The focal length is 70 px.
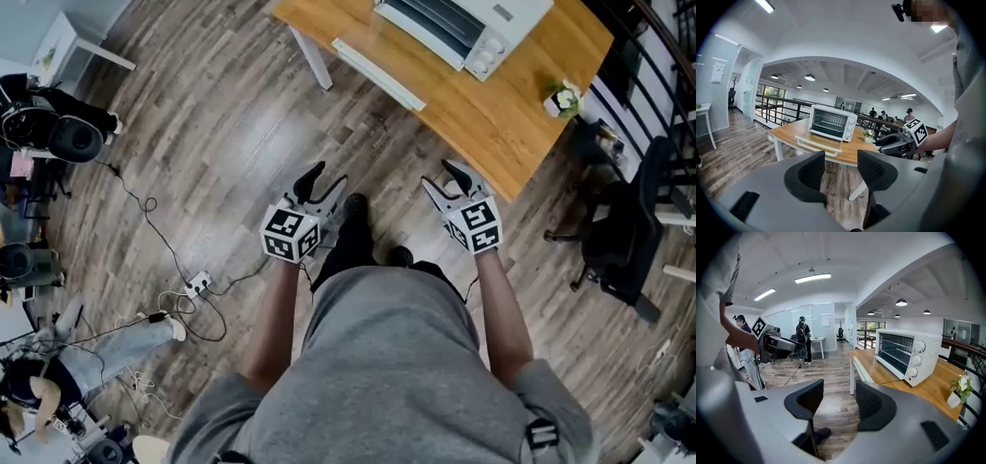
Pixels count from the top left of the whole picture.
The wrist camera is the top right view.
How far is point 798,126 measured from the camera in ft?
2.307

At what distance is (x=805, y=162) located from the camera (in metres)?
0.070

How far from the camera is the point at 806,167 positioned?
6.5cm

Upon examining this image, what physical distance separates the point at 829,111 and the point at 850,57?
1508mm

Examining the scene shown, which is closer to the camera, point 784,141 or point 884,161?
point 884,161

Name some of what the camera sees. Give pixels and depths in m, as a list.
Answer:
- oven (832, 124): 0.846 m

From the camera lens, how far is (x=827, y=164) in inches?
44.29

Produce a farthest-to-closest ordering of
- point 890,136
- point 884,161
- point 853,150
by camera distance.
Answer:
point 853,150
point 890,136
point 884,161

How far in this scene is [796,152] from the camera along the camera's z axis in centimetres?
120.9

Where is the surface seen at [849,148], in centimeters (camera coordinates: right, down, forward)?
(7.6, 26.9, 55.2)

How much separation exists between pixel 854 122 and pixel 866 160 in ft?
1.649

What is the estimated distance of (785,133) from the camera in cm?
49.4

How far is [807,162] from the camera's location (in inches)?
2.76

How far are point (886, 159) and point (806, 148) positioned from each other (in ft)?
1.621

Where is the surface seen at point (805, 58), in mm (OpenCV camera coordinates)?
(-930, -1571, 1380)

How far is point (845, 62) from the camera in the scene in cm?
140.7

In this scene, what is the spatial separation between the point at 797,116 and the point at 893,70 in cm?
266.5

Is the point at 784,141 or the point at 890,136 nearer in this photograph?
the point at 890,136
